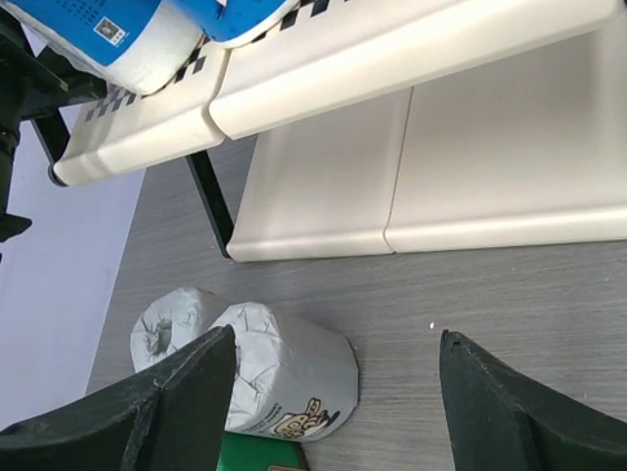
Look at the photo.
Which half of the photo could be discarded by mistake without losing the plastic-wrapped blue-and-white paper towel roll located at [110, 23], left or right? right
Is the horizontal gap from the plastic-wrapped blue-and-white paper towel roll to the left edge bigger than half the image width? no
